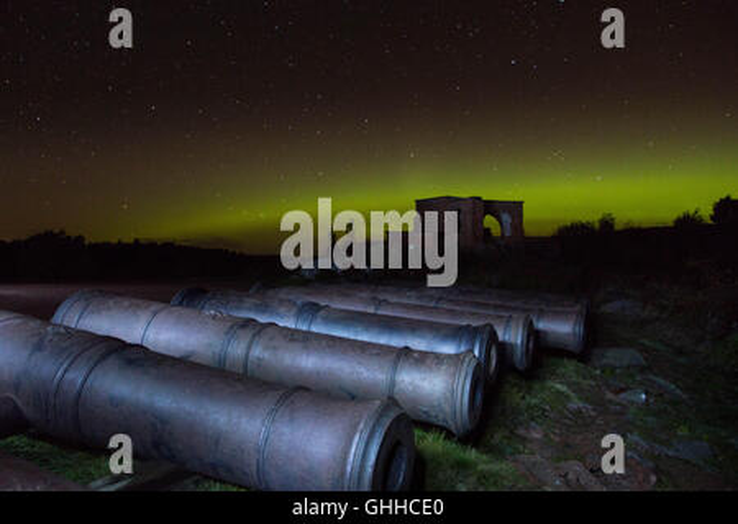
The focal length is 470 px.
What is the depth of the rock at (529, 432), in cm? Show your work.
Edges: (514, 431), (544, 431)
Physical size ≈ 32.4 cm
Size in the image = 544 − 514 = 30 px
Depth = focal length × physical size / size in the image = 470 × 32.4 / 30 = 507.6 cm
